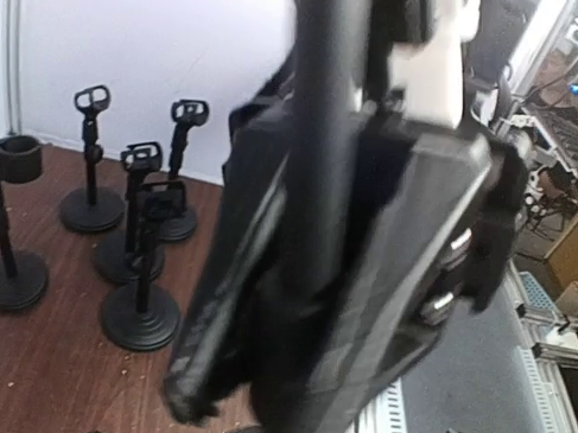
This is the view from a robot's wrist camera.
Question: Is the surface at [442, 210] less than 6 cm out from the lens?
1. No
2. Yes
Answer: 1.

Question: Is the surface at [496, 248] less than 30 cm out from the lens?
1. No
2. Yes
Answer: 2.

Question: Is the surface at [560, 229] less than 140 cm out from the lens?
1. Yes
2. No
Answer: 2.

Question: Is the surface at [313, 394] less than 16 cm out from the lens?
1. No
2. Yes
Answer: 2.

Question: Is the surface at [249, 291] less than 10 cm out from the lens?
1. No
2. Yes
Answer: 2.

